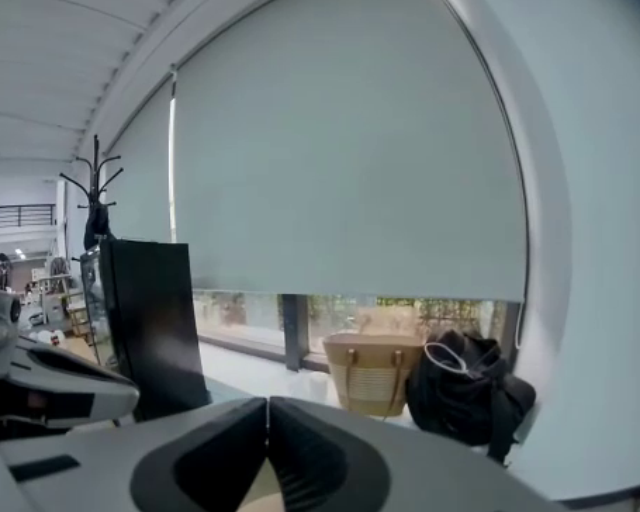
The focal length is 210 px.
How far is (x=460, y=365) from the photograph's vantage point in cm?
50.2

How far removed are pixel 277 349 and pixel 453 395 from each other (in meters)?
0.835

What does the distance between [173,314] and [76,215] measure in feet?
10.388

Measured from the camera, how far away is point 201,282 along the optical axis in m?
1.056

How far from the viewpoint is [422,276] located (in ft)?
2.278

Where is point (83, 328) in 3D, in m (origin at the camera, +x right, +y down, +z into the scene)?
(-1.880, 0.524, 0.986)

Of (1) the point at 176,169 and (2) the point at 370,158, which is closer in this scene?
(2) the point at 370,158

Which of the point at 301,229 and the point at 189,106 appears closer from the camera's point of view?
the point at 301,229

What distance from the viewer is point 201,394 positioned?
2.552ft

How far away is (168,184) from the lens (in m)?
1.163

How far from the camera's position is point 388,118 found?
0.725 meters

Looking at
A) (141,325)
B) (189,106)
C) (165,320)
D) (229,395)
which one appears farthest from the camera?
(189,106)

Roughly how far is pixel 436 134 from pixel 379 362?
76.3 centimetres

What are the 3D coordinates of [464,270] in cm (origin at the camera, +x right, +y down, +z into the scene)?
(46.6, 3.4, 65.0)

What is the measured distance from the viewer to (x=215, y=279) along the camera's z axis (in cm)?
101.6

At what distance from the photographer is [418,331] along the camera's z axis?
3.251 ft

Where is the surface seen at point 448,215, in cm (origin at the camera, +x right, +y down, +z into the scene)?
(41.1, -13.4, 66.9)

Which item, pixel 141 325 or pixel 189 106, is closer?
pixel 141 325

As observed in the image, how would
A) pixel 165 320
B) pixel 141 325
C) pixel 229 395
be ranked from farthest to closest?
pixel 229 395 > pixel 165 320 > pixel 141 325

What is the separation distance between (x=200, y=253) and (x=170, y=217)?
1.291 feet

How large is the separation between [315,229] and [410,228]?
332mm

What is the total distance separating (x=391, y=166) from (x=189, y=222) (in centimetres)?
106.1

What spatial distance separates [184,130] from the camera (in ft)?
3.635
